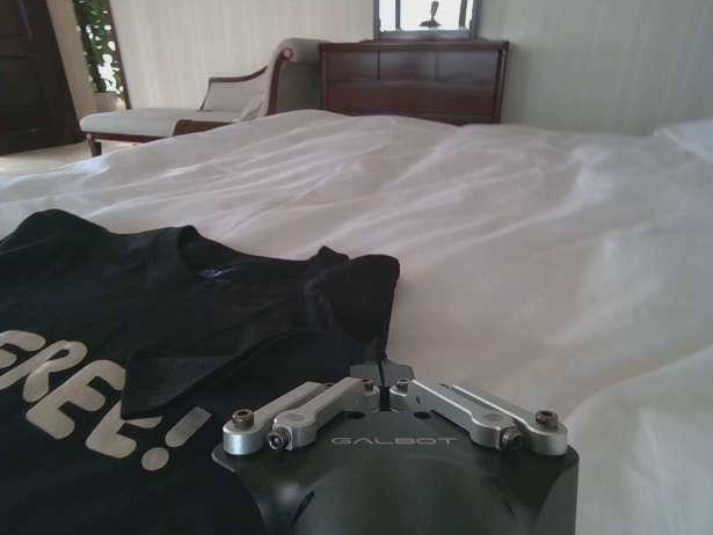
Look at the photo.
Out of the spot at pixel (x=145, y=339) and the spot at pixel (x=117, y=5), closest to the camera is the spot at pixel (x=145, y=339).
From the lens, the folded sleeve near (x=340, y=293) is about 351 millimeters away.
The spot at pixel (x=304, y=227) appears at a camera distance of 533 millimeters.
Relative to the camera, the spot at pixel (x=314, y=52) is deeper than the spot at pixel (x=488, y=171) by 2065 millimeters.
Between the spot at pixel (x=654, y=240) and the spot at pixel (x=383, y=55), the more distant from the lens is the spot at pixel (x=383, y=55).
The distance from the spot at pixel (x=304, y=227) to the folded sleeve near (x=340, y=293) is 200 millimeters.
